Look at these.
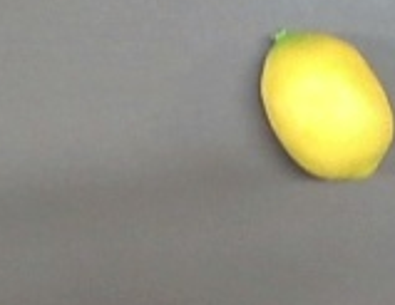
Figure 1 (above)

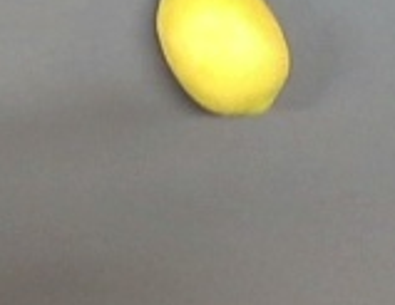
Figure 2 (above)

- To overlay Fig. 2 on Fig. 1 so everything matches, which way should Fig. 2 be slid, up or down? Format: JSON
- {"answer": "down"}
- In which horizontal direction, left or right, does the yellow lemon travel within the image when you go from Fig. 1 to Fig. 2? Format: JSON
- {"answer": "left"}
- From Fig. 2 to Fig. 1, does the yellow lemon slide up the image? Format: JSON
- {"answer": "no"}
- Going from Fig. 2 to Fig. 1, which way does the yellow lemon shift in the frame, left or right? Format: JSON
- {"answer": "right"}
